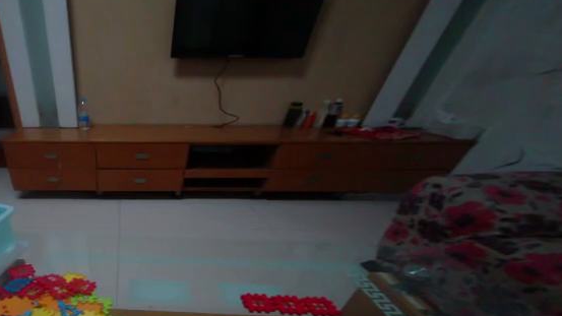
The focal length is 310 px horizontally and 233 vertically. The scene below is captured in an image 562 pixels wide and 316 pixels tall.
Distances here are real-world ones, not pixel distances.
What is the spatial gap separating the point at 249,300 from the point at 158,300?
2.065 ft

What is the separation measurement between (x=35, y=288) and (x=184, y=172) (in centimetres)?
148.3

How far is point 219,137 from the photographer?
2139mm

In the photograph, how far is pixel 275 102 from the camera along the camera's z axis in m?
2.377

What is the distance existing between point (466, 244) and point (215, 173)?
1157mm

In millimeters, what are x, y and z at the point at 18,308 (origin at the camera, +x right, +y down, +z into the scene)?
(-391, 302, 349)

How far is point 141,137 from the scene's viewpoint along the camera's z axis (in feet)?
6.215

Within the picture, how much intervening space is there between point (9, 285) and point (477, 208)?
4.232ft

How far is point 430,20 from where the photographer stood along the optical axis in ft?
7.805

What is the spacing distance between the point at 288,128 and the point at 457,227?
4.754 feet

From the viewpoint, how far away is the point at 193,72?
2.039 metres

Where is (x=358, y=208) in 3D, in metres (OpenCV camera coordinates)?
(0.446, 0.406, 2.303)

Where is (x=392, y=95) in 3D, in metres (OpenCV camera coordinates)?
(0.541, -0.414, 2.491)

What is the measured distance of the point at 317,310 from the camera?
1.934 ft

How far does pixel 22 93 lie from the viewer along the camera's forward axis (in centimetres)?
164.8

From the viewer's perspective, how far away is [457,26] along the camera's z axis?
2416 millimetres

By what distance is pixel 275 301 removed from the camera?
0.587 meters
